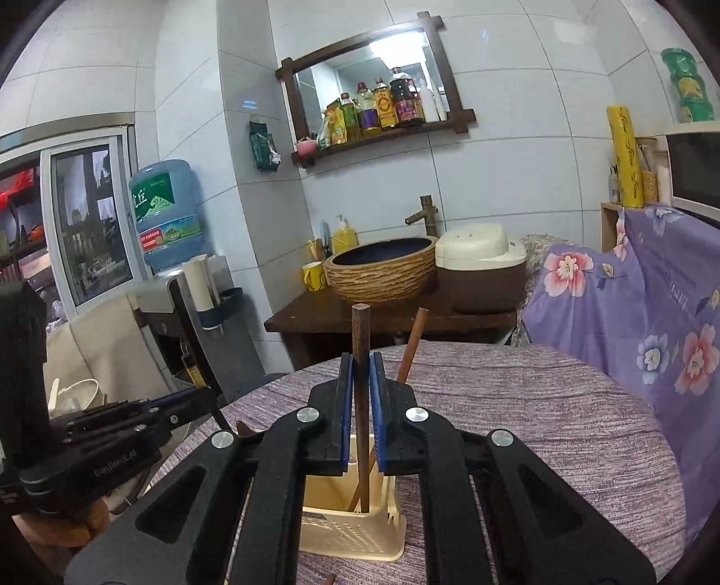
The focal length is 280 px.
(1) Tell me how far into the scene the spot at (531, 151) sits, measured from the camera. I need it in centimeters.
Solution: 79.9
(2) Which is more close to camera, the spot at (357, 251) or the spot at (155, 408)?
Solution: spot at (155, 408)
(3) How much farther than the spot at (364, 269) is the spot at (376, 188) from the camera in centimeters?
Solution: 33.1
